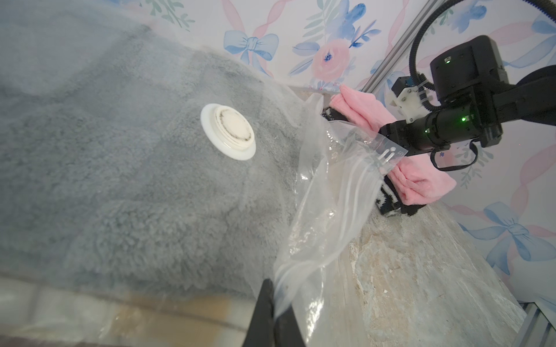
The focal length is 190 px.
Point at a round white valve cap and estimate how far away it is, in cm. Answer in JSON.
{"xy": [228, 130], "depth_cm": 16.9}
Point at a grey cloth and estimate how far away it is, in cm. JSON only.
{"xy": [130, 208], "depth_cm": 10.9}
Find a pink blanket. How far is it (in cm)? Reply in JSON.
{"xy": [421, 183], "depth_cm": 40.7}
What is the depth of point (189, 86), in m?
0.192
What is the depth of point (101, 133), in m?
0.130
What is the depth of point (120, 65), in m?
0.173
